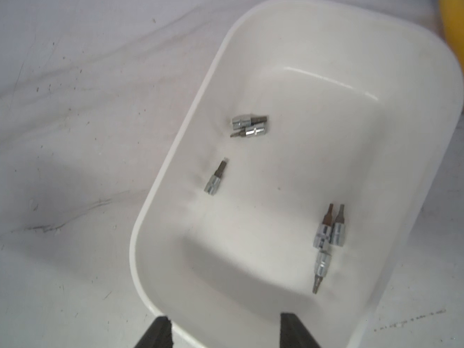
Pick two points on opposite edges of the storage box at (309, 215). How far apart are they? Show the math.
True size ≈ 16.4 cm
Endpoints: (168, 152), (398, 256)
Size in the image = sqrt((398 - 168)^2 + (256 - 152)^2) = 252 px
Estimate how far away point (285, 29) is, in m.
0.20
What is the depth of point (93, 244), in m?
0.26
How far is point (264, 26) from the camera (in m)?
0.19
